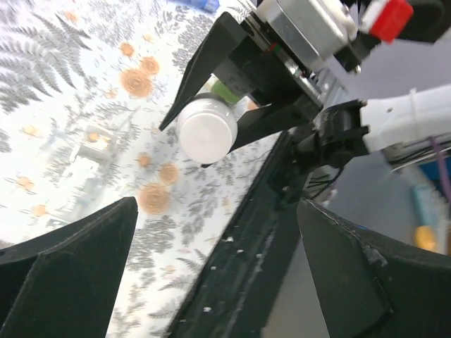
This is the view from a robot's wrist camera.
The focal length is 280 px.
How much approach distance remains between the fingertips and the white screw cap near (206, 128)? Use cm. 6.9
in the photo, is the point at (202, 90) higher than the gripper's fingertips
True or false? True.
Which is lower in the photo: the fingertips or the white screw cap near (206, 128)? The fingertips.
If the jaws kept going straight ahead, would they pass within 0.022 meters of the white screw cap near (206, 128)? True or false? True.
